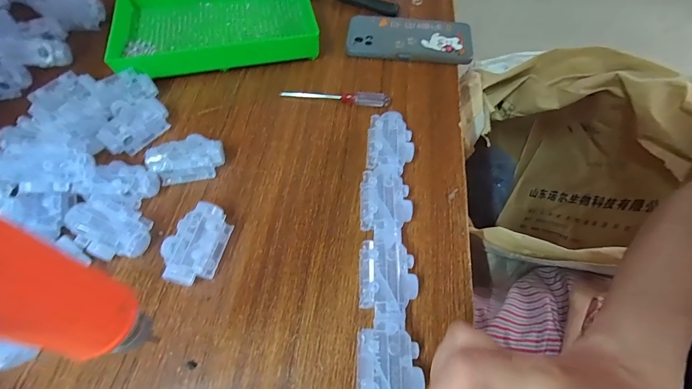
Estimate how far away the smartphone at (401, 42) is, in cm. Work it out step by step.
Edges: (347, 35), (472, 44)
Physical size across the line of sight ≈ 16.7 cm
Apparent size = √((472 - 347)² + (44 - 35)²) = 125 px
Focal length ≈ 340 px
Depth = focal length × physical size / apparent size = 340 × 16.7 / 125 = 45.4 cm
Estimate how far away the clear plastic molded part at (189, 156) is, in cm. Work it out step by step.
Edges: (145, 165), (224, 152)
Physical size across the line of sight ≈ 8.0 cm
Apparent size = √((224 - 145)² + (165 - 152)²) = 80 px
Depth = focal length × physical size / apparent size = 340 × 8.0 / 80 = 34.0 cm
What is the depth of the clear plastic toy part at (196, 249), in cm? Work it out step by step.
Edges: (210, 202), (177, 284)
Physical size across the line of sight ≈ 7.7 cm
Apparent size = √((210 - 177)² + (284 - 202)²) = 88 px
Depth = focal length × physical size / apparent size = 340 × 7.7 / 88 = 29.8 cm
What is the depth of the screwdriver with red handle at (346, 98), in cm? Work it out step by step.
Edges: (279, 95), (390, 100)
Physical size across the line of sight ≈ 13.1 cm
Apparent size = √((390 - 279)² + (100 - 95)²) = 111 px
Depth = focal length × physical size / apparent size = 340 × 13.1 / 111 = 40.1 cm
